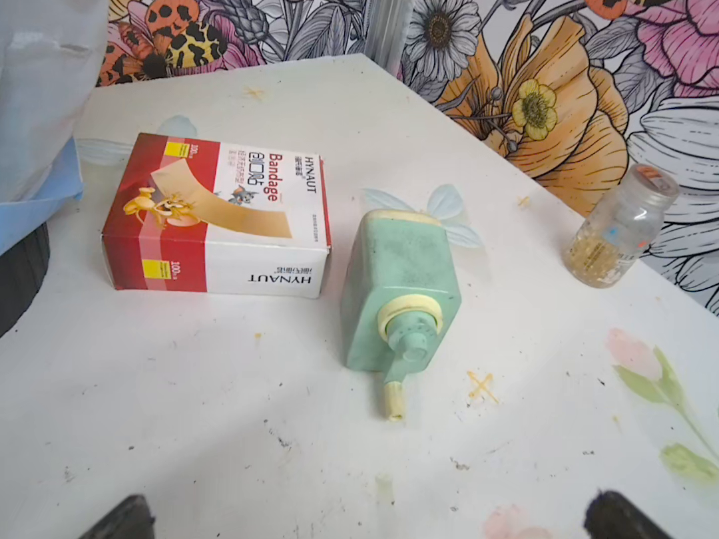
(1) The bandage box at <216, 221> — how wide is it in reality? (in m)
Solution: Approximately 0.132 m.
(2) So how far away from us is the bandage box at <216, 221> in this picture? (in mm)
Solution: Around 283 mm.
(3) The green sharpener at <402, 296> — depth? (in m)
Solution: It's roughly 0.236 m from the lens.
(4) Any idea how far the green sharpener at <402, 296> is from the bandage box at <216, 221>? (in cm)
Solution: I get 13.0 cm.
